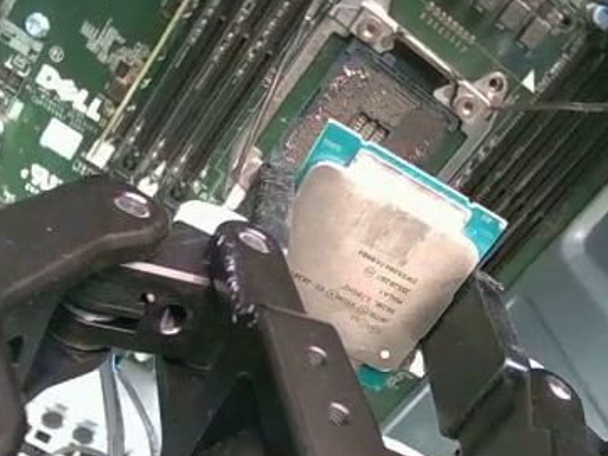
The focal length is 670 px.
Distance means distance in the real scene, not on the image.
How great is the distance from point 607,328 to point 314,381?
17.7cm

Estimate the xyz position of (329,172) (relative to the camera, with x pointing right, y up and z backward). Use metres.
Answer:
(0.005, 0.011, -0.136)

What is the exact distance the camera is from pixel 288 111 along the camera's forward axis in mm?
262

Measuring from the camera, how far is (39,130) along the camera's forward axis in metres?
0.268

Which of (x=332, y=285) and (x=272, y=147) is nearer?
(x=332, y=285)

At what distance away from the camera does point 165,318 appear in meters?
0.106

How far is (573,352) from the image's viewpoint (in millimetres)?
229

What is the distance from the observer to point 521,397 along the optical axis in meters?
0.112

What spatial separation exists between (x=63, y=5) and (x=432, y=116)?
14.2 centimetres

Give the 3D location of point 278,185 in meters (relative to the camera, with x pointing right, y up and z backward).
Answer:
(-0.005, 0.009, -0.142)

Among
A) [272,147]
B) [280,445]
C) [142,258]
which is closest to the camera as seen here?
[280,445]

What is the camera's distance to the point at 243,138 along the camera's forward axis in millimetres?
267

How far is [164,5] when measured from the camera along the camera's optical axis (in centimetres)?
25.0

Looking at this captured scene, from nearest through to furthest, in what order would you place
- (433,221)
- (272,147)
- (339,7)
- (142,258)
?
(142,258), (433,221), (339,7), (272,147)

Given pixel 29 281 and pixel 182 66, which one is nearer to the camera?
pixel 29 281

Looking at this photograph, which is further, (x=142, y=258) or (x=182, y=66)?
(x=182, y=66)

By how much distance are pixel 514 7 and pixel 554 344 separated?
123 millimetres

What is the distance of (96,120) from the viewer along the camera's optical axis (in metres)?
0.266

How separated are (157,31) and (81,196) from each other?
16.8cm

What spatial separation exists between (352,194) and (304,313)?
0.049 m

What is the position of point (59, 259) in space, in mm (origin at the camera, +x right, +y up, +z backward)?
(-31, -4, -85)

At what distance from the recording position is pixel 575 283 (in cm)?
25.4

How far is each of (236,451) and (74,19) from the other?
220 millimetres
